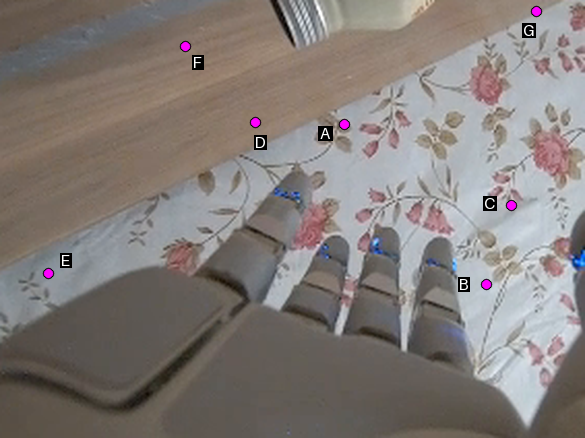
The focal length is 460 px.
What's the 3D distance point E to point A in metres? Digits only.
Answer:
0.325
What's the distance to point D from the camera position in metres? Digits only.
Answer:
0.449
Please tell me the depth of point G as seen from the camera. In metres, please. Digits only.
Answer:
0.561
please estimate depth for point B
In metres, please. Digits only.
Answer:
0.515
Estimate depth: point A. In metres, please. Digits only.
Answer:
0.538
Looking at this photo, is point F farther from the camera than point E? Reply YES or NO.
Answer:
NO.
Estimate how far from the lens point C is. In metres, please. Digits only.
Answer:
0.529
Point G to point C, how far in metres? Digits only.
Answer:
0.248
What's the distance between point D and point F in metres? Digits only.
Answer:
0.159
